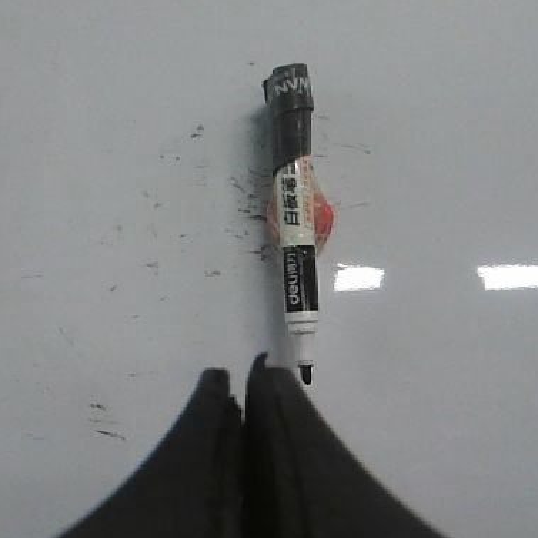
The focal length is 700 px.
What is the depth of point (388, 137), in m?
0.33
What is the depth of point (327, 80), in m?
0.33
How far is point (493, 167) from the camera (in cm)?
32.5
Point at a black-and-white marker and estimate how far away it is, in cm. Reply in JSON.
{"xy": [296, 234], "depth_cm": 29.8}
